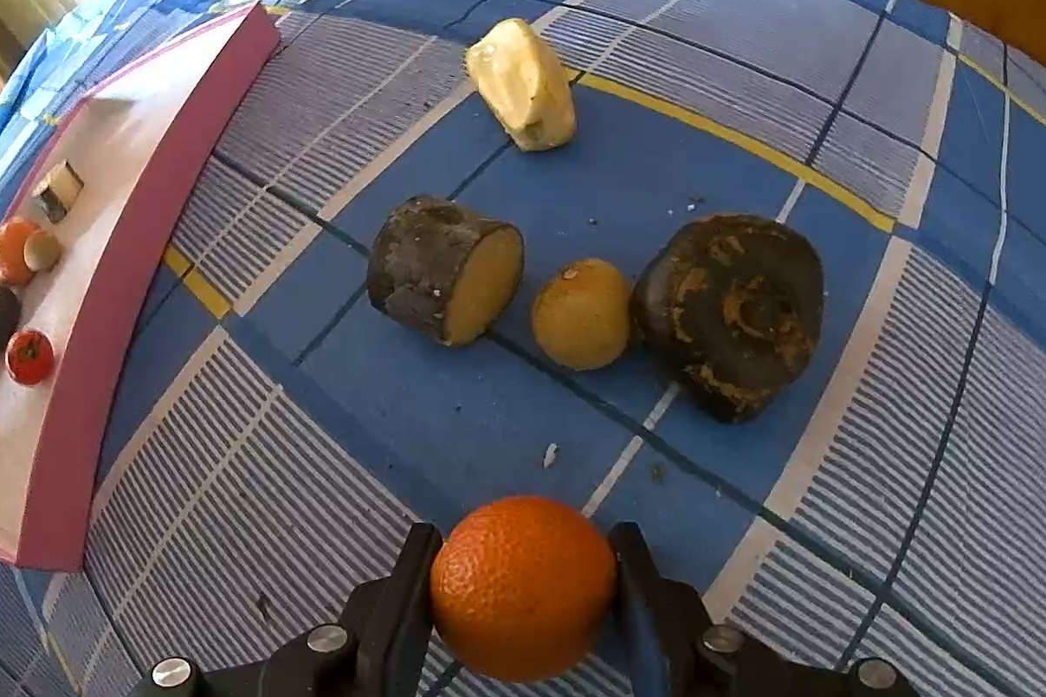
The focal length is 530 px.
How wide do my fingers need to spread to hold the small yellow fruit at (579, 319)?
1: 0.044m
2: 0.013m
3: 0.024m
3
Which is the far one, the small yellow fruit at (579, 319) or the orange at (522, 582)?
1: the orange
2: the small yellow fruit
2
